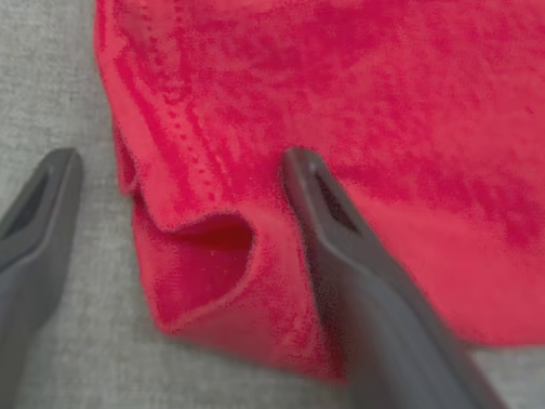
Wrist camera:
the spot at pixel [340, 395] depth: 89 millimetres
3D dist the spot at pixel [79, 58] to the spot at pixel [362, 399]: 80 millimetres
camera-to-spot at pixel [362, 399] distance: 78 millimetres
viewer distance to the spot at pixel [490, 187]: 110 millimetres
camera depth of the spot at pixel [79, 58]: 104 millimetres
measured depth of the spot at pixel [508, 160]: 113 millimetres
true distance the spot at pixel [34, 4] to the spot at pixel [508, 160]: 105 millimetres
